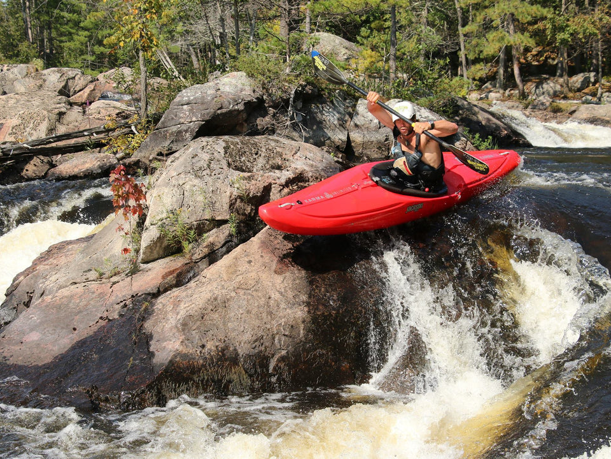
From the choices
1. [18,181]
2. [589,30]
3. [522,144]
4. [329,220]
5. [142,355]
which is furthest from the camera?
[589,30]

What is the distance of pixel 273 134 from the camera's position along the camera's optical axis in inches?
340

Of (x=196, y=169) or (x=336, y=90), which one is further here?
(x=336, y=90)

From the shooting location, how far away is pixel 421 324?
4.20m

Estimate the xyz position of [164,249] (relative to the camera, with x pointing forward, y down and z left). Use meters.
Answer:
(4.64, 0.19, 1.37)

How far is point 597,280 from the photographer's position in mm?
4540

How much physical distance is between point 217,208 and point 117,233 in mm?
1232

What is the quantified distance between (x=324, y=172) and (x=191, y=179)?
157 centimetres

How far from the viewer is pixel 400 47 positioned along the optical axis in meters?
12.0

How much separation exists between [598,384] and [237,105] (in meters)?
6.67

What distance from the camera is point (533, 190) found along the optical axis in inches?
252

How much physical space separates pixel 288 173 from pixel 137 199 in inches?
63.8

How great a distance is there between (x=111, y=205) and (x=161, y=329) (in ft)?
15.5

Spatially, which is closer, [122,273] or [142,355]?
[142,355]

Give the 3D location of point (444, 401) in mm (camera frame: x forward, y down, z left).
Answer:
(3588, 1293, -1044)

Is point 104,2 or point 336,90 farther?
point 104,2

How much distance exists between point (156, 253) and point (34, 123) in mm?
9194

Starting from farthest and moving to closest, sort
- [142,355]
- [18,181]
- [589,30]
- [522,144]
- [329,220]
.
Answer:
1. [589,30]
2. [522,144]
3. [18,181]
4. [329,220]
5. [142,355]

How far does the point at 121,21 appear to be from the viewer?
9804 millimetres

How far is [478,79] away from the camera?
24480 millimetres

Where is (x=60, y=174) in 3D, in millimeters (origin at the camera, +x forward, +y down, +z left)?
(9457, -1074, 4842)

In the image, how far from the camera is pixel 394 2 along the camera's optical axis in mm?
10867

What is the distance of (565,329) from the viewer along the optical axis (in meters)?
4.06
